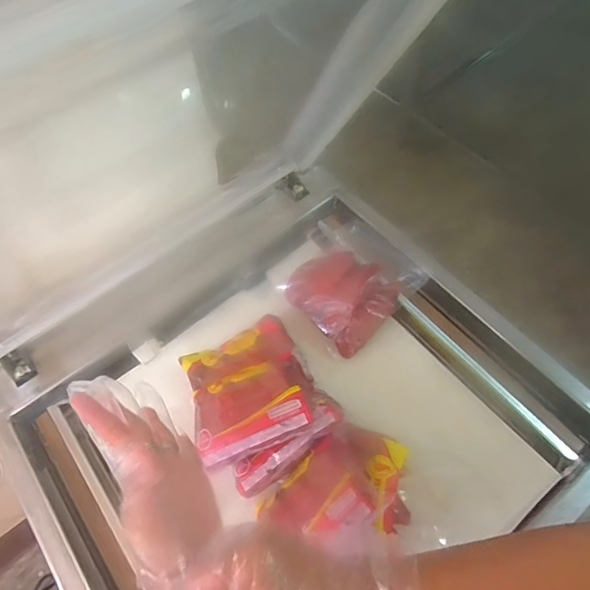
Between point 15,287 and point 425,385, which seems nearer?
point 15,287

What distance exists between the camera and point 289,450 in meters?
0.483

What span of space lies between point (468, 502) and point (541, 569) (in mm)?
265

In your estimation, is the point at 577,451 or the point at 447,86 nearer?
the point at 577,451

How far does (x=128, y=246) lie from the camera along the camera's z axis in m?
0.609

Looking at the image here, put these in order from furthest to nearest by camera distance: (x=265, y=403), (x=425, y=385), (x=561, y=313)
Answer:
1. (x=561, y=313)
2. (x=425, y=385)
3. (x=265, y=403)

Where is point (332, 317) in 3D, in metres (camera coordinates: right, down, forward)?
(0.047, 0.029, 0.597)

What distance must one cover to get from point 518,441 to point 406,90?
5.298 ft

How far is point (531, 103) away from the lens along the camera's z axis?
1.574 m

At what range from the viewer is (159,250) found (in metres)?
0.631

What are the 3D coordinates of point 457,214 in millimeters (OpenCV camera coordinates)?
(579, -287, 1683)

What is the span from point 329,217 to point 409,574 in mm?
493

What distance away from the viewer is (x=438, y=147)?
1.795 metres

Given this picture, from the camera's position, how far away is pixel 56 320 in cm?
57.1

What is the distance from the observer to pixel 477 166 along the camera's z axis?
5.517 feet

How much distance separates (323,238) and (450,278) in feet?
0.609

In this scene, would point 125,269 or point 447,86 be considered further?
point 447,86

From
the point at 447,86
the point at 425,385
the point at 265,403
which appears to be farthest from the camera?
the point at 447,86

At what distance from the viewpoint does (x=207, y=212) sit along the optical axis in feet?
2.086

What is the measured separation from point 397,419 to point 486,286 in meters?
1.193

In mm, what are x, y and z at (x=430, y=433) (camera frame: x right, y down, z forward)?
(161, 163, 560)

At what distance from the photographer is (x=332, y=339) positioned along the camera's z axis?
0.596 metres

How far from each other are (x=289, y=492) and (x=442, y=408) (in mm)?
216
